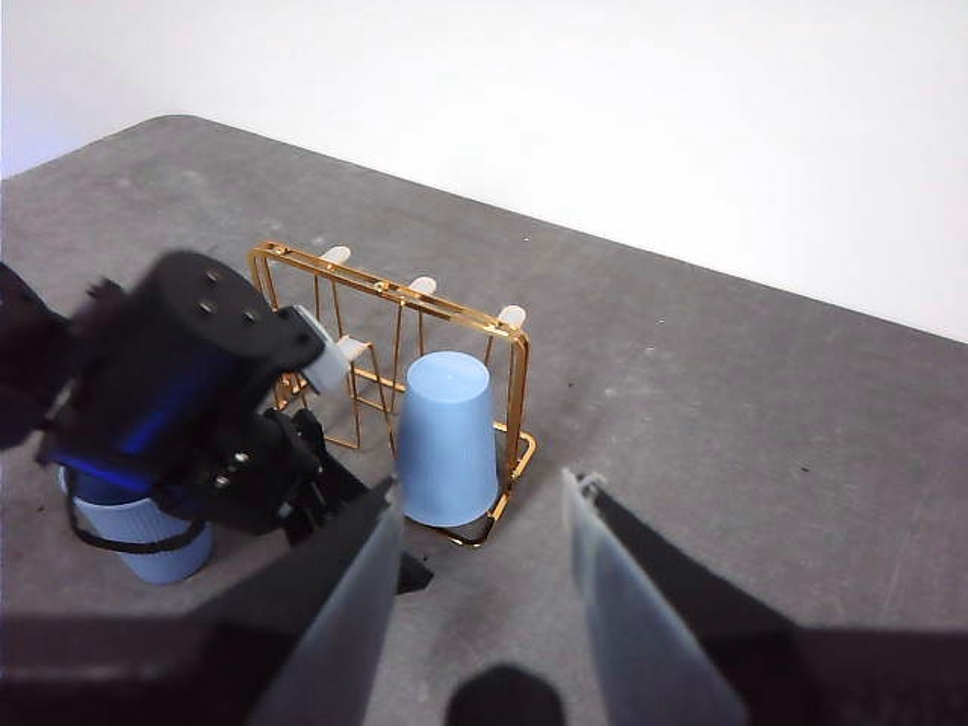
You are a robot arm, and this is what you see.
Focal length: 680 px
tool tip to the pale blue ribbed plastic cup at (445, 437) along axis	28 centimetres
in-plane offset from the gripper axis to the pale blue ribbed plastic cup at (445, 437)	left 3 centimetres and down 14 centimetres
